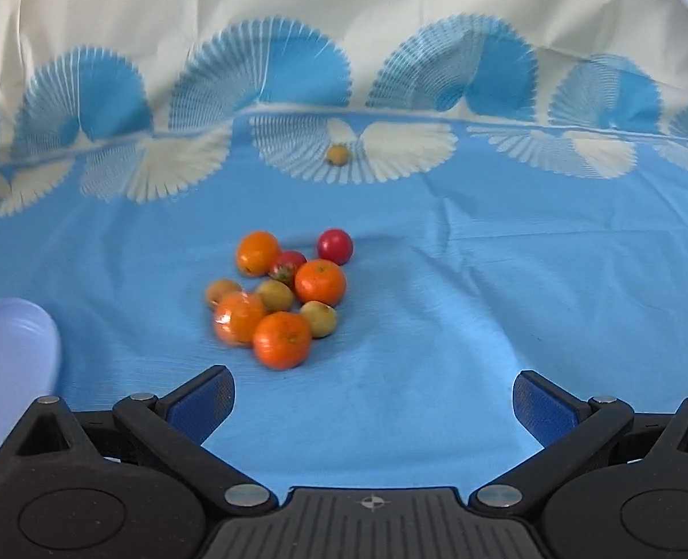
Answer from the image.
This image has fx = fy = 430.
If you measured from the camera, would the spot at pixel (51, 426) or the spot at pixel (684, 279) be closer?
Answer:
The spot at pixel (51, 426).
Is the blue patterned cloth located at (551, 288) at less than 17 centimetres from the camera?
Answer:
No.
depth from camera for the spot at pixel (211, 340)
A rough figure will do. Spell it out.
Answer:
Thirty centimetres.
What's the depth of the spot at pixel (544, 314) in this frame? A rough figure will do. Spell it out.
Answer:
Thirty centimetres.
